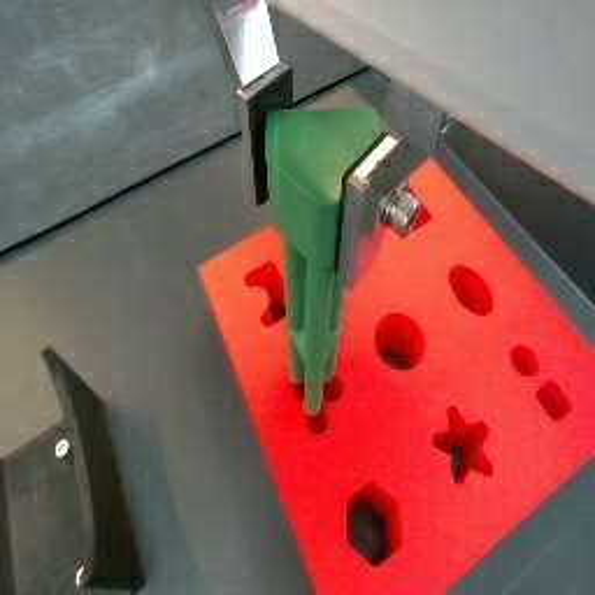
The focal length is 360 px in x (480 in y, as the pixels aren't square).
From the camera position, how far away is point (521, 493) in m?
0.218

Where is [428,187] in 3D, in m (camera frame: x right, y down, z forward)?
(0.123, -0.074, 0.323)

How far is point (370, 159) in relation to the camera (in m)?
0.107

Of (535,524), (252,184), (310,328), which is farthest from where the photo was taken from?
(535,524)

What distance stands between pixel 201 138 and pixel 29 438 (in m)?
0.280

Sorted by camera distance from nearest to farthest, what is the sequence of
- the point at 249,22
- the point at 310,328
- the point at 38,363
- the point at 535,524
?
the point at 249,22 → the point at 310,328 → the point at 535,524 → the point at 38,363

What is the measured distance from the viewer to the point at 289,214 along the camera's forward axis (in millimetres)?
127

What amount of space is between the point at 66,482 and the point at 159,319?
0.391ft

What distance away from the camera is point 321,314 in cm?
15.5

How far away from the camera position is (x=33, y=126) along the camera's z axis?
36.9 centimetres

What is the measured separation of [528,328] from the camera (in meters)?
0.263

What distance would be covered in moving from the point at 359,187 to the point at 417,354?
195 millimetres

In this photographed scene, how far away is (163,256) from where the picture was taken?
36.3 centimetres

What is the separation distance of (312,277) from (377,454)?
129mm

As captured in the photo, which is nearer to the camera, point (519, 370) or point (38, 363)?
point (519, 370)

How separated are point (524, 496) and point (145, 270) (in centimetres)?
33.6

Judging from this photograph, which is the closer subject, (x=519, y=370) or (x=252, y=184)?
(x=252, y=184)

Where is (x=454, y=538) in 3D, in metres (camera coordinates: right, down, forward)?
(0.095, 0.105, 0.209)

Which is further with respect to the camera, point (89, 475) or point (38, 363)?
point (38, 363)

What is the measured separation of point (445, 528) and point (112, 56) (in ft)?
1.457

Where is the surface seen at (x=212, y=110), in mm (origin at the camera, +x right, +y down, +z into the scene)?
(-91, -164, 421)

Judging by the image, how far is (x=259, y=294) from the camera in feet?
0.928

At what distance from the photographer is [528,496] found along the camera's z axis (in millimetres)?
217
